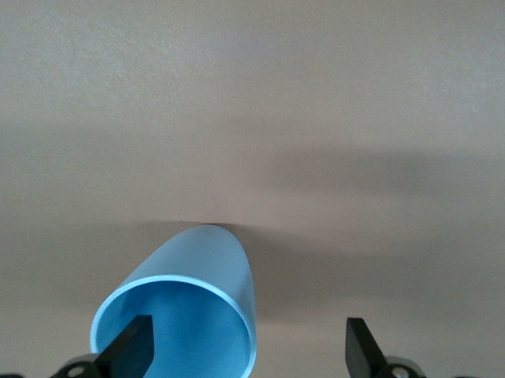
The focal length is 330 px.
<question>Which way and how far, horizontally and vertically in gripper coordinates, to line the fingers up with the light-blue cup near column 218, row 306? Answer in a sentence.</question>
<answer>The gripper should go 0.029 m to the left and 0.022 m down.</answer>
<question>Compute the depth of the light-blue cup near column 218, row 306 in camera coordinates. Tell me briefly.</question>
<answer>Around 0.237 m.</answer>
